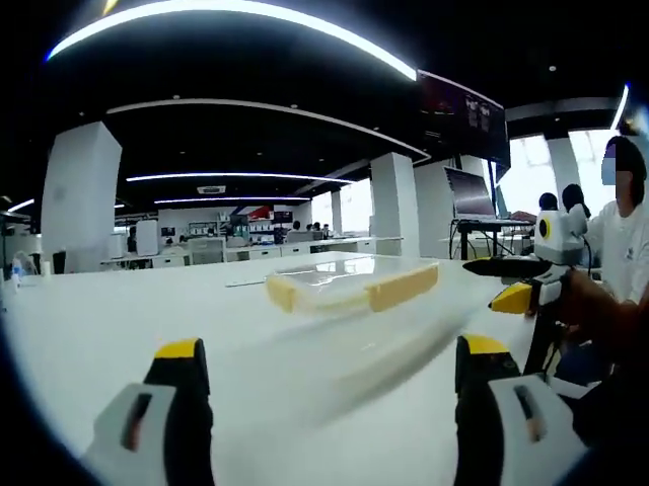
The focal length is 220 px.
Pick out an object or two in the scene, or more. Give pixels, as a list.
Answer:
- white table [112,324]
- storage box [350,289]

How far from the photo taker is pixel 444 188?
4393mm

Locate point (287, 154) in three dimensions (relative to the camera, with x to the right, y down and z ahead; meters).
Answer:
(-0.928, -1.928, 4.363)

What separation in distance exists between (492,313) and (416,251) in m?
4.56

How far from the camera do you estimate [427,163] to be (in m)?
4.70

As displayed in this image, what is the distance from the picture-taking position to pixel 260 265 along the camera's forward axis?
2.874ft

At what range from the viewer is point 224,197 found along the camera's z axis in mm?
5330

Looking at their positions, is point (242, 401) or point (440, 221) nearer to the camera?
point (242, 401)

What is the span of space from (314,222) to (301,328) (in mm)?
5575

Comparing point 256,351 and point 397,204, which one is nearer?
point 256,351

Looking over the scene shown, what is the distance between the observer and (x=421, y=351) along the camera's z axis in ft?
0.59

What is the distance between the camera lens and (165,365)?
6.0cm

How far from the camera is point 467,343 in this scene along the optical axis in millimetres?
85

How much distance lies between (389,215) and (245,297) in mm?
4334

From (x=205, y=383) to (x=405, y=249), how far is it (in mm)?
4506

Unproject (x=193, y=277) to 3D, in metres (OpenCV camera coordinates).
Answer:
(-0.470, 0.124, 0.620)

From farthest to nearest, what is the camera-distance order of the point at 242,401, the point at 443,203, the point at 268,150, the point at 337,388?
the point at 443,203
the point at 268,150
the point at 337,388
the point at 242,401

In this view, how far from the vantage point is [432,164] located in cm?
460.3
